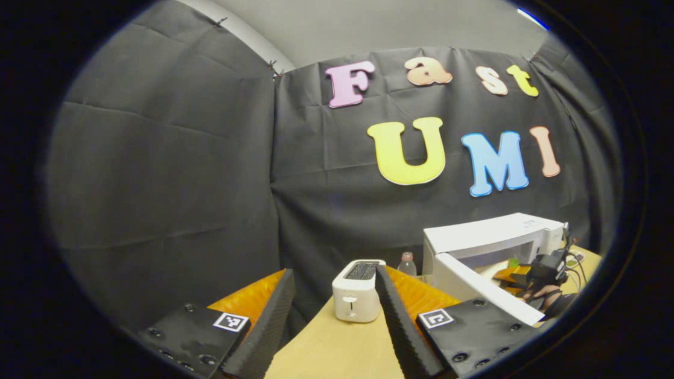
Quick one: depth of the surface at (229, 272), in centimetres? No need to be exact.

57

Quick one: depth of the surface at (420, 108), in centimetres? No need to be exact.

80

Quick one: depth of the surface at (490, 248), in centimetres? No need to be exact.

34

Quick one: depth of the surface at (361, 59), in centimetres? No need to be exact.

94

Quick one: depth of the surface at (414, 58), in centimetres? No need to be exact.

83

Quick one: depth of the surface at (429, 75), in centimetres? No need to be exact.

79

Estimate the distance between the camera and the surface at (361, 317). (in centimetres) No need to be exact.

44

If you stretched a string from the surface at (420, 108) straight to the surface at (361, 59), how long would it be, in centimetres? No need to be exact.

56

